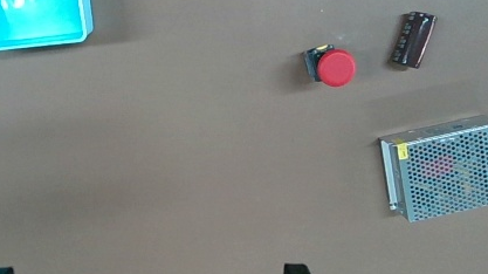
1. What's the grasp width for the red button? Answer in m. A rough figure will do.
0.04 m.
